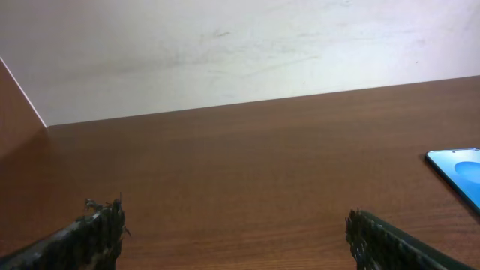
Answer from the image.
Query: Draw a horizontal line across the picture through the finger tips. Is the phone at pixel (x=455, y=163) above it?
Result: Yes.
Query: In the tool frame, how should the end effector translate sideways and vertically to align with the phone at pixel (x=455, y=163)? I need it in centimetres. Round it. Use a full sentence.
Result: The sideways and vertical offset from the gripper's axis to the phone at pixel (x=455, y=163) is 30 cm to the right and 11 cm down.
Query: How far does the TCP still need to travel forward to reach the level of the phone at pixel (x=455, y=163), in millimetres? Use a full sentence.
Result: In the pointing direction, the distance still to close between the jaws and the phone at pixel (x=455, y=163) is 212 mm.
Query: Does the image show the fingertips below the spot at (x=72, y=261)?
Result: No.
